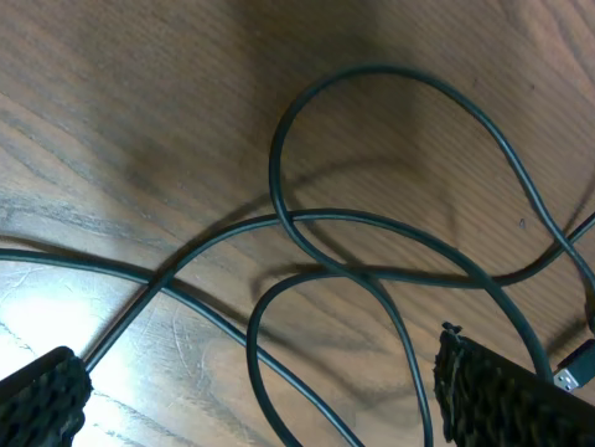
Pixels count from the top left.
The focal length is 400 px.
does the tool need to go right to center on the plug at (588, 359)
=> yes
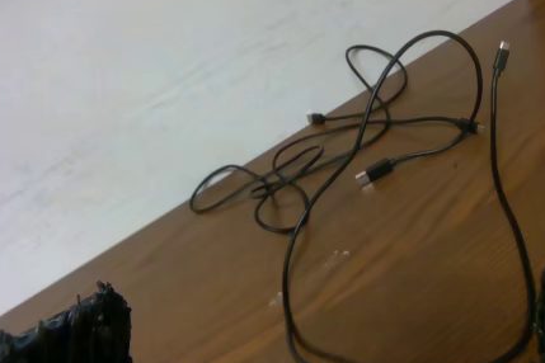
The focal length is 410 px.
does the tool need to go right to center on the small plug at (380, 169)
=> yes
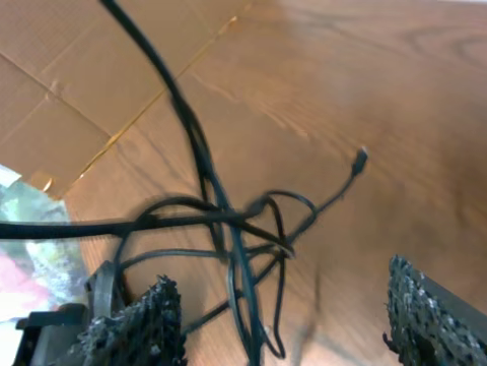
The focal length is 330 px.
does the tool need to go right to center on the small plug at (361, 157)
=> yes
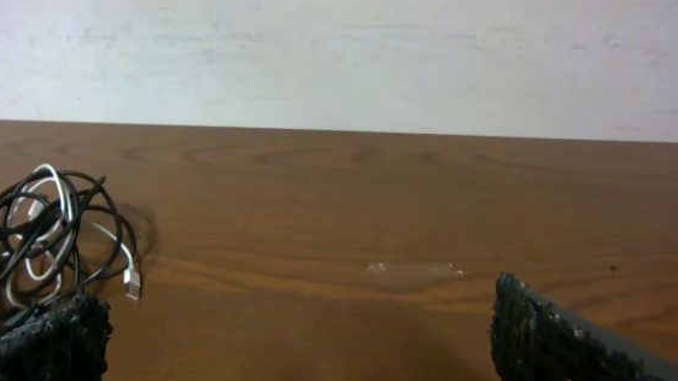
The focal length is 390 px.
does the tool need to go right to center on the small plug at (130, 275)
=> no
